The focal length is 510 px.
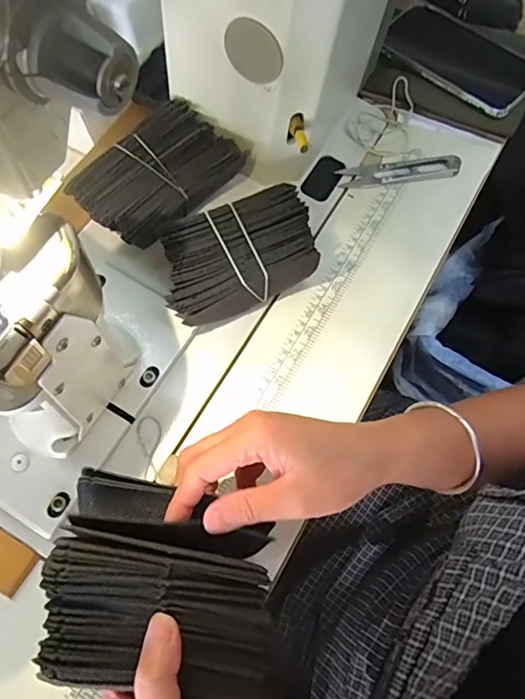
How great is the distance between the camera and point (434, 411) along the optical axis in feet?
1.147

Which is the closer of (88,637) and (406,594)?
(88,637)

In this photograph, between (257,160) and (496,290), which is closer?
(257,160)

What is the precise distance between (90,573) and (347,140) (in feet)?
1.462

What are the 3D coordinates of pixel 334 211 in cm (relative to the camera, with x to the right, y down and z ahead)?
(6.8, -13.1, 48.6)

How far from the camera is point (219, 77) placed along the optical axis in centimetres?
40.0

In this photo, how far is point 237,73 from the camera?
0.388m

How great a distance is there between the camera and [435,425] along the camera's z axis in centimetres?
33.7

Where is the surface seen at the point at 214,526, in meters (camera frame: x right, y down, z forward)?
(-0.027, 0.101, 0.292)

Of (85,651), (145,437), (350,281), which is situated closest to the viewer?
(85,651)

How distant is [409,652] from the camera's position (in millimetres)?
249

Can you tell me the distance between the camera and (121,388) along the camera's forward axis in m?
0.398

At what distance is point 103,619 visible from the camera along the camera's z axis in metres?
0.270

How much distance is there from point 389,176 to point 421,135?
66mm

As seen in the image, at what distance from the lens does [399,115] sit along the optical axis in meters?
0.529

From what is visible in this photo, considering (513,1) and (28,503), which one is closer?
(28,503)

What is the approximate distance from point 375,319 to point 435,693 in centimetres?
28.4

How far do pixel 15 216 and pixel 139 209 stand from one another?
188 millimetres

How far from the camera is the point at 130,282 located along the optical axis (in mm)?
438

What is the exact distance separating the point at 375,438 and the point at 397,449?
0.016 metres

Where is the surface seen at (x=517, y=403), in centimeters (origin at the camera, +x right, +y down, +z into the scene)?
(18.4, 3.9, 37.1)

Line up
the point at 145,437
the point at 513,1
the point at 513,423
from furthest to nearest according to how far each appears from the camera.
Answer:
1. the point at 513,1
2. the point at 145,437
3. the point at 513,423

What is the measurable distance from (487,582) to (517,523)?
0.035 m
